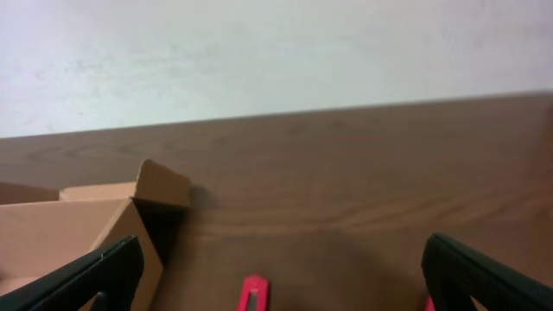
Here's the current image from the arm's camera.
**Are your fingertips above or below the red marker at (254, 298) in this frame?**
above

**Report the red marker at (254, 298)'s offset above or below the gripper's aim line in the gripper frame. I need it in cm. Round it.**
15 cm down

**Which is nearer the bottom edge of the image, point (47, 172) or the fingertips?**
the fingertips

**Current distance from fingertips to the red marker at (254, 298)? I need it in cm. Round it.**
19 cm

